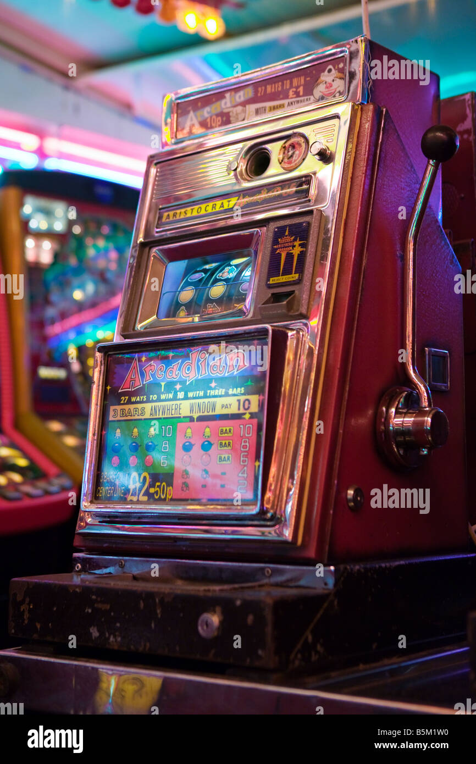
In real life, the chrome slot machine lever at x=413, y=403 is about 39.0 centimetres long.
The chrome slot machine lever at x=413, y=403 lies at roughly 145.6 centimetres from the camera.
